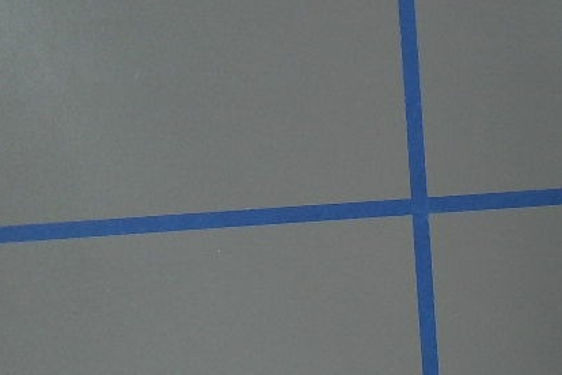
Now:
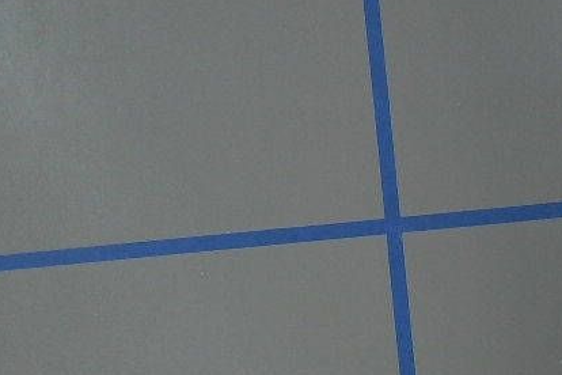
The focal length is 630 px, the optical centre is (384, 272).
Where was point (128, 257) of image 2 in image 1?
[143, 231]
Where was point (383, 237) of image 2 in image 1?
[409, 217]
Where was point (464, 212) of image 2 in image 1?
[494, 195]
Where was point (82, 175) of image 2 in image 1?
[96, 144]
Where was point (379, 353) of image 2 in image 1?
[401, 339]
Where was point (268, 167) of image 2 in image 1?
[291, 142]
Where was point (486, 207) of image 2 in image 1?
[517, 190]
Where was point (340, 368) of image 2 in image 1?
[360, 353]
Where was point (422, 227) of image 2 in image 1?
[450, 209]
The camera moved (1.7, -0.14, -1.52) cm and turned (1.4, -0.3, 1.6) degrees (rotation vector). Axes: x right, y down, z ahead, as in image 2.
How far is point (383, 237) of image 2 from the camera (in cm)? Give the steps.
Same point in image 1: (409, 217)
Lens distortion: small
Without the rotation = (409, 217) rotated by (-1.4, 0.3, -1.6) degrees = (411, 232)
Disparity in x = 411 - 383 = 28 px
Pixels from centre = 411 - 384 = 27 px
Depth = (focal length · move right - pixels from centre · move ahead) / disparity = (630 · 1.7 - 27 · (-1.52)) / 28 = (1071 - (-41.04)) / 28 = 1112.04 / 28 = 39.7 cm
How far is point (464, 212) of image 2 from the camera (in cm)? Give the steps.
Same point in image 1: (494, 195)
Lens distortion: small
Without the rotation = (494, 195) rotated by (-1.4, 0.3, -1.6) degrees = (495, 207)
Disparity in x = 495 - 464 = 31 px
Pixels from centre = 495 - 384 = 111 px
Depth = (focal length · move right - pixels from centre · move ahead) / disparity = (630 · 1.7 - 111 · (-1.52)) / 31 = (1071 - (-168.72)) / 31 = 1239.72 / 31 = 40.0 cm
